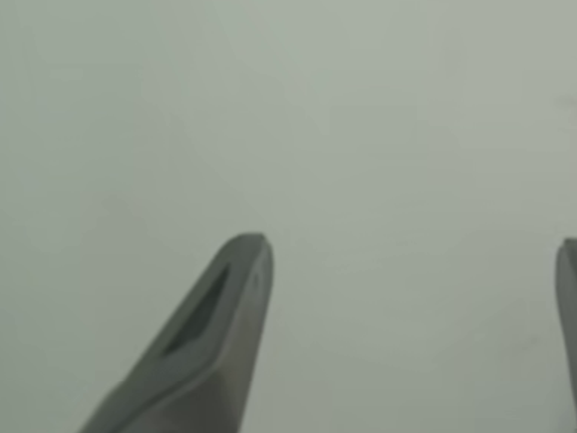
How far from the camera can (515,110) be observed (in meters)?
0.559

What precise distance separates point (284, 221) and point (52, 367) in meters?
0.329

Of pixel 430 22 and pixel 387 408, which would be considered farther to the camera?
pixel 387 408

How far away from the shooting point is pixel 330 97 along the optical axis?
0.605m

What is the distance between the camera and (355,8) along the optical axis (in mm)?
569

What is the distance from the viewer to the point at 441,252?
0.629m

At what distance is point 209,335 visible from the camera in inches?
3.54

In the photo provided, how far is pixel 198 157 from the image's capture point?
66.6 centimetres

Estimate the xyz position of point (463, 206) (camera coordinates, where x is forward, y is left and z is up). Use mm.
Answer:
(605, -148, 8)

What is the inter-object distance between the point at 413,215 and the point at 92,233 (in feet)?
1.026

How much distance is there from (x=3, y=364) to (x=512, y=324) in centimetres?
54.8

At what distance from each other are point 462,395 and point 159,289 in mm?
312

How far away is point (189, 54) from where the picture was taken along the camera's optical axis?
0.630 meters

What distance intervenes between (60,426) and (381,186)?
48.0cm

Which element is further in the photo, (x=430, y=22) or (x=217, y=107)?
(x=217, y=107)

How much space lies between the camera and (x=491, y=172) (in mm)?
586

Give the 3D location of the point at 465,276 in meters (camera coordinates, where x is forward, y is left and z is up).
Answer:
(0.631, -0.155, -0.055)

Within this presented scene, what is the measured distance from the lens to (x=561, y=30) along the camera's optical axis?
20.62 inches

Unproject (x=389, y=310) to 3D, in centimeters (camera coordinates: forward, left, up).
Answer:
(66.9, -9.2, -8.9)

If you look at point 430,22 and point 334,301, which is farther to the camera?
point 334,301
